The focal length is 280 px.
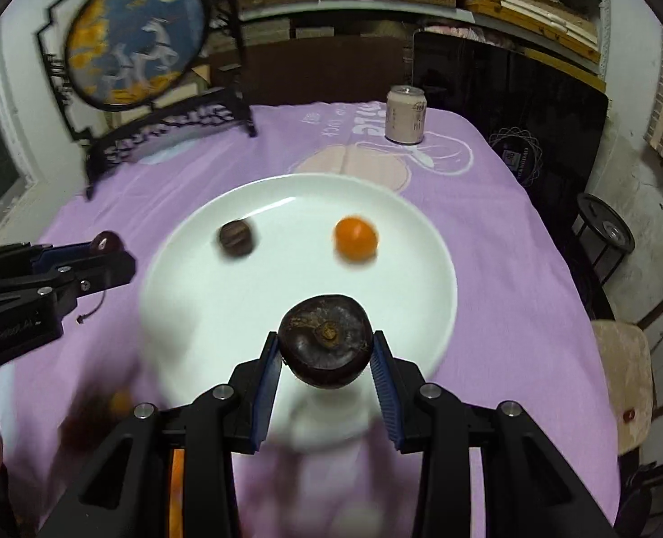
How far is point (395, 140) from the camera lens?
407mm

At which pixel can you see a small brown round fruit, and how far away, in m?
[236, 237], 0.243 m

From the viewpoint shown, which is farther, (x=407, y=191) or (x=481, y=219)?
(x=407, y=191)

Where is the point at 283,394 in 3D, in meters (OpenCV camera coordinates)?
(-0.032, 0.085, 0.172)

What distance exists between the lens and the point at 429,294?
0.653 feet

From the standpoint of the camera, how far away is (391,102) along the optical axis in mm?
365

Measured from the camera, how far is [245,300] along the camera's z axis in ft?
0.731

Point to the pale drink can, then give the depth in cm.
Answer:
[405, 115], 36.7 cm

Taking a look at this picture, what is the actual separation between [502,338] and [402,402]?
164 millimetres

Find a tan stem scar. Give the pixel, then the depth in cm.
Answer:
(329,333), 11.2 cm

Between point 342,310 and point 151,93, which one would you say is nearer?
point 342,310

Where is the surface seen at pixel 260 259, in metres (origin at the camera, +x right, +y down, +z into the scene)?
(-0.065, -0.009, 0.250)

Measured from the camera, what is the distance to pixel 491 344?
0.610ft

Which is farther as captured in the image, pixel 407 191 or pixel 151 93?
pixel 151 93

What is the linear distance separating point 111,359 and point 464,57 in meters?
3.433

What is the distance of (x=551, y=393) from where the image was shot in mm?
148

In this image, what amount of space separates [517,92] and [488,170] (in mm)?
1989

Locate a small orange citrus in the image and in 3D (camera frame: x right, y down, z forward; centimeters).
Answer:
[354,237], at (1.9, -2.5, 22.5)

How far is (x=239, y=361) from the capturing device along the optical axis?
7.46 inches

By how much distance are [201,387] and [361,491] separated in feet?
0.422

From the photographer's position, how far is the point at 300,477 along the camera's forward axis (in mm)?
139
